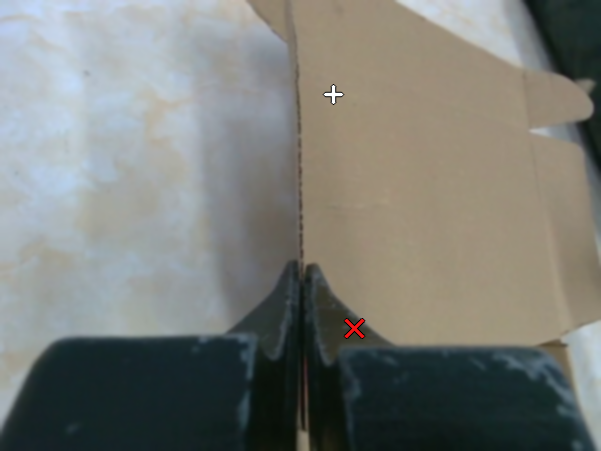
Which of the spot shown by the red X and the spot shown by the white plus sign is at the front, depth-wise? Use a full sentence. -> Weighing the spot shown by the red X against the spot shown by the white plus sign for camera distance, the nearer is the spot shown by the red X.
